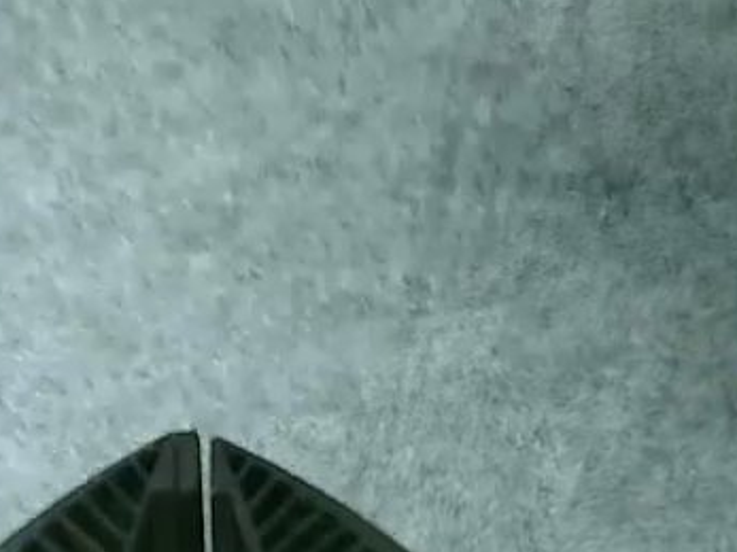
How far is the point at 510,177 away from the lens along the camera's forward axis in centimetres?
25.7

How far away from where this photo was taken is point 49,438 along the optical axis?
10.46 inches

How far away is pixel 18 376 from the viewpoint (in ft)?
0.871

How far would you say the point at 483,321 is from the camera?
25.9 centimetres

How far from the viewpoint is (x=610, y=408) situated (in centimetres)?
25.8

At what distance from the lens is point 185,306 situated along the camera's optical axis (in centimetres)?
26.3

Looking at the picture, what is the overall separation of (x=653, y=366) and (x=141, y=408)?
13.7 cm

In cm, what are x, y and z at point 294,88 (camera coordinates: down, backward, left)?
(-5.1, -25.9, 2.0)

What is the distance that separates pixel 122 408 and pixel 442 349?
91 millimetres

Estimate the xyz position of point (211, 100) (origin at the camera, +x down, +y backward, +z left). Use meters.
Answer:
(-0.048, -0.260, 0.043)

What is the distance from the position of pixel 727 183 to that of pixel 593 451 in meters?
0.076

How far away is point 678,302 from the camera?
25.7 cm

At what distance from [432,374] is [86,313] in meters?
0.098

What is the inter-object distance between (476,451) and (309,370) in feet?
0.162

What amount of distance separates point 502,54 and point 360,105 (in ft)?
0.126

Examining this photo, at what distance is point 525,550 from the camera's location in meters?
0.260

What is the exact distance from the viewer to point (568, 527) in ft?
0.852

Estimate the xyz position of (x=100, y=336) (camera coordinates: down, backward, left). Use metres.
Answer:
(0.017, -0.264, 0.075)
